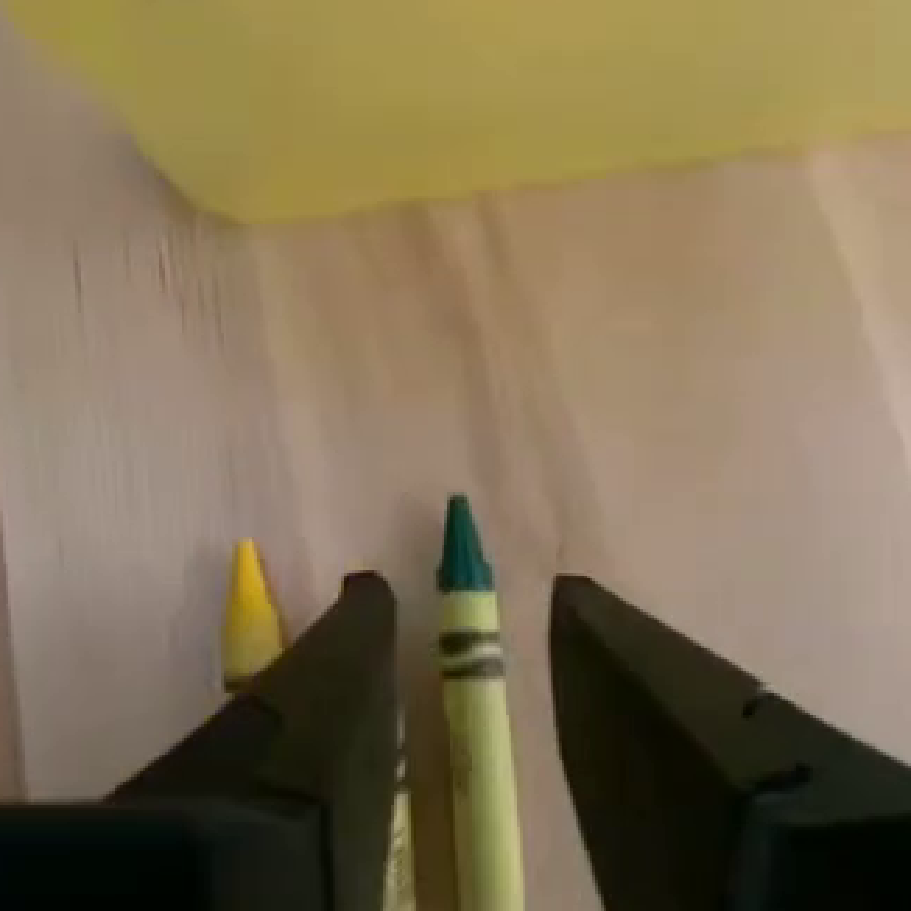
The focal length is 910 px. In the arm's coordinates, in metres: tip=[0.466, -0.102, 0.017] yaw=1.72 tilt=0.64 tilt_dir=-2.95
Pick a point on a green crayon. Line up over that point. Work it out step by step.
Green crayon: at (468, 688)
Spot straight below the gripper: (482, 624)
Offset right in the picture ≈ -0.002 m
Offset up in the picture ≈ -0.009 m
Picture right, in the arm's axes = (cos(yaw), sin(yaw)) = (cos(1.72), sin(1.72)) = (-0.149, 0.989)
Picture up, in the arm's axes = (-sin(yaw), cos(yaw)) = (-0.989, -0.149)
Move = offset right × picture right + offset up × picture up = -0.002 × (-0.149, 0.989) + (-0.009) × (-0.989, -0.149) = (0.009, -0.001) m
New position = tip + move = (0.466, -0.102) + (0.009, -0.001) = (0.475, -0.103) m
Length of the move = √(0.009² + (-0.001)²) = 0.009 m
Lined up already (within 0.02 m)? 0.009 < 0.02, so yes
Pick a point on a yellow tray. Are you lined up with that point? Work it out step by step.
Yellow tray: at (663, 54)
Spot straight below the gripper: (482, 624)
Offset right in the picture ≈ 0.022 m
Offset up in the picture ≈ 0.067 m
Picture right, in the arm's axes = (cos(yaw), sin(yaw)) = (cos(1.72), sin(1.72)) = (-0.149, 0.989)
Picture up, in the arm's axes = (-sin(yaw), cos(yaw)) = (-0.989, -0.149)
Move = offset right × picture right + offset up × picture up = 0.022 × (-0.149, 0.989) + 0.067 × (-0.989, -0.149) = (-0.070, 0.012) m
New position = tip + move = (0.466, -0.102) + (-0.070, 0.012) = (0.396, -0.090) m
Length of the move = √((-0.070)² + 0.012²) = 0.071 m
Lined up (within 0.02 m)? 0.071 ≥ 0.02, so no
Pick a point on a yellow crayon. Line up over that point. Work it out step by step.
Yellow crayon: at (250, 618)
Spot straight below the gripper: (482, 624)
Offset right in the picture ≈ -0.032 m
Offset up in the picture ≈ 0.001 m
Picture right, in the arm's axes = (cos(yaw), sin(yaw)) = (cos(1.72), sin(1.72)) = (-0.149, 0.989)
Picture up, in the arm's axes = (-sin(yaw), cos(yaw)) = (-0.989, -0.149)
Move = offset right × picture right + offset up × picture up = -0.032 × (-0.149, 0.989) + 0.001 × (-0.989, -0.149) = (0.004, -0.032) m
New position = tip + move = (0.466, -0.102) + (0.004, -0.032) = (0.470, -0.134) m
Length of the move = √(0.004² + (-0.032)²) = 0.032 m
Lined up already (within 0.02 m)? 0.032 ≥ 0.02, so no
